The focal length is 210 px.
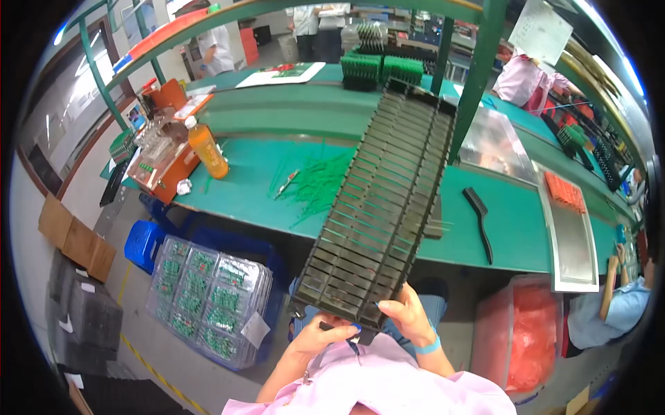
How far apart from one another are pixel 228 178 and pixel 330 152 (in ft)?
1.052

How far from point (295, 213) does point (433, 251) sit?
0.340 m

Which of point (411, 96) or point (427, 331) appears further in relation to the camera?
point (411, 96)

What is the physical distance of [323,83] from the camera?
877mm

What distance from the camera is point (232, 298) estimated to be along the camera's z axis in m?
0.637

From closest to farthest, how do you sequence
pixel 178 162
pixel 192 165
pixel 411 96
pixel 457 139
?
pixel 411 96, pixel 457 139, pixel 178 162, pixel 192 165

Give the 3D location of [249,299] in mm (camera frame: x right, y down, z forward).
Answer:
(-292, 311, 632)

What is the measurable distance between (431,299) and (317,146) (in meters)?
0.622

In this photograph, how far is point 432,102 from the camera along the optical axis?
13.76 inches

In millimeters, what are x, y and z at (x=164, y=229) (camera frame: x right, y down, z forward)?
(-1091, 132, 1020)

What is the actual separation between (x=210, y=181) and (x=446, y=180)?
695 mm

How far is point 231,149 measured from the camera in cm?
64.7

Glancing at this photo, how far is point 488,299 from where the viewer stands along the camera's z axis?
0.794 m

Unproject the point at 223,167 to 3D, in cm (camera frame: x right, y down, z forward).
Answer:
(-34.1, -12.4, 57.4)

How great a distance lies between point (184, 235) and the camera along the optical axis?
3.135ft

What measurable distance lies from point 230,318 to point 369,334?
21.96 inches

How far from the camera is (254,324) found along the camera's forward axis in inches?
24.28

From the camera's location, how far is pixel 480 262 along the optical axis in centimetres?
42.0

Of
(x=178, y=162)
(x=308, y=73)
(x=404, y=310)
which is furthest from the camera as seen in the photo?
(x=308, y=73)

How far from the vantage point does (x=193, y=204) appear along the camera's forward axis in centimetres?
55.3

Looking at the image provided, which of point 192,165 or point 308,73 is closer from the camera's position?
point 192,165

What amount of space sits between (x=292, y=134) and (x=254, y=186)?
229 mm

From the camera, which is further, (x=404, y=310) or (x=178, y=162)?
(x=178, y=162)
